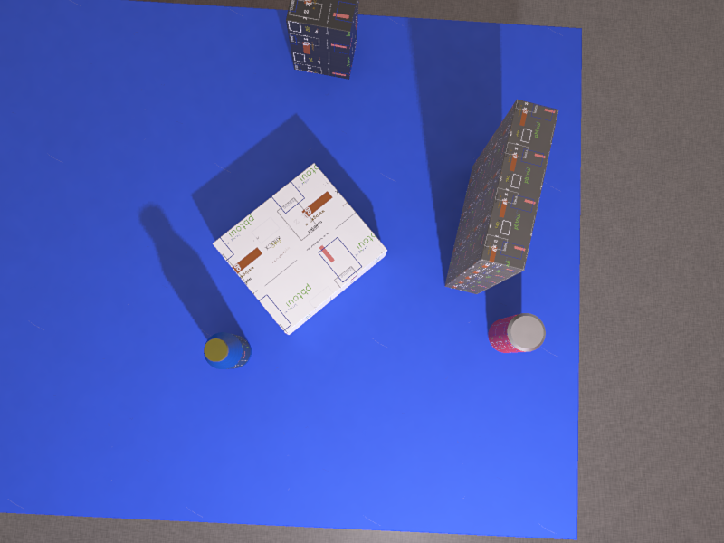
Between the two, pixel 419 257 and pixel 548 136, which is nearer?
pixel 548 136

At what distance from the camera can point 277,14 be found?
1126mm

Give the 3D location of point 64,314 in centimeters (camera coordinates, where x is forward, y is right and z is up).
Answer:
(105.3, -45.9, -6.6)

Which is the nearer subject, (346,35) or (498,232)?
(498,232)

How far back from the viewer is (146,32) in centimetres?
111.6

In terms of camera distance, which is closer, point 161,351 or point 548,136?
point 548,136

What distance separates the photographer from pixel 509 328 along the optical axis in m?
0.934

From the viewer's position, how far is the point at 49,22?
1.114 m

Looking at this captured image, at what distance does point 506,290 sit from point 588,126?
1.146 meters

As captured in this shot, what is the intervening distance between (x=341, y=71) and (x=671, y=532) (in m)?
1.577

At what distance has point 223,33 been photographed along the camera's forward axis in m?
1.119

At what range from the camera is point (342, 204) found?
1.019m

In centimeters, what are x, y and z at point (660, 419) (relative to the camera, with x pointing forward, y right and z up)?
(191.7, 83.8, -41.6)

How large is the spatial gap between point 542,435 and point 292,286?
0.446 m

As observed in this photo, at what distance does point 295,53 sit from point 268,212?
0.254m

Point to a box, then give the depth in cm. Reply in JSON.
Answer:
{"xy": [300, 249], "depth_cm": 100.9}

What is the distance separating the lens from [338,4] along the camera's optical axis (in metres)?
0.957

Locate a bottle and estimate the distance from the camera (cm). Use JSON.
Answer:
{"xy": [227, 351], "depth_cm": 89.7}

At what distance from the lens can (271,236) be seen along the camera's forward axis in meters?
1.010
